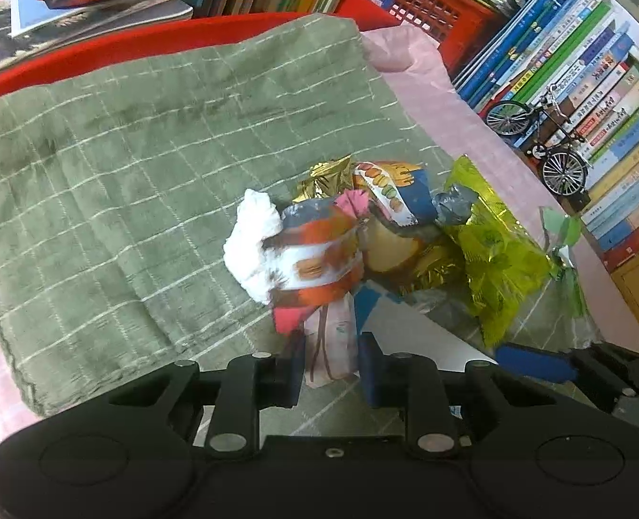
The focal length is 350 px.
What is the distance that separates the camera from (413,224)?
224 millimetres

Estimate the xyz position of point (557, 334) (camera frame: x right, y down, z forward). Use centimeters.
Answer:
(21.6, 7.0, 26.7)

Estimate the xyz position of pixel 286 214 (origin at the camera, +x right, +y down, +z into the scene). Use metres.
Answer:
(-0.017, -0.023, 0.180)

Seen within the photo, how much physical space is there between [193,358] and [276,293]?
0.181ft

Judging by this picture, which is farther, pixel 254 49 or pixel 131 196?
pixel 254 49

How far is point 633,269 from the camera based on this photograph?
35.5 centimetres

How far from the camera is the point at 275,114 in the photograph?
10.58 inches

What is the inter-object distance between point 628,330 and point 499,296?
313mm

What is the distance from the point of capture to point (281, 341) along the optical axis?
19.0 cm

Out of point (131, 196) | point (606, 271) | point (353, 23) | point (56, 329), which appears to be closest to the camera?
point (56, 329)

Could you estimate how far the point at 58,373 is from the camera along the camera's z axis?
0.138 metres

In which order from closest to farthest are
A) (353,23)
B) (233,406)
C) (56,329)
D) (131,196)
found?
(233,406) < (56,329) < (131,196) < (353,23)

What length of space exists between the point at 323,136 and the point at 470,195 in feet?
0.437

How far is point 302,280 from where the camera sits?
0.554ft

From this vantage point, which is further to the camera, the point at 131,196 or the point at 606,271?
the point at 606,271

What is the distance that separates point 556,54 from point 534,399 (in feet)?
1.533

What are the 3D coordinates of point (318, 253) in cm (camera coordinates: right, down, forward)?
(-0.1, -0.3, 16.6)

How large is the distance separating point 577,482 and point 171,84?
294 millimetres

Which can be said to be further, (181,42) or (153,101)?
(181,42)

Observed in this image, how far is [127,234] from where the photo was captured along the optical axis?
0.186m

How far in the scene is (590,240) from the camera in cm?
40.5

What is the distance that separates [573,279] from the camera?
11.00 inches

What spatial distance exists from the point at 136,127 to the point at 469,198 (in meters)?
0.225
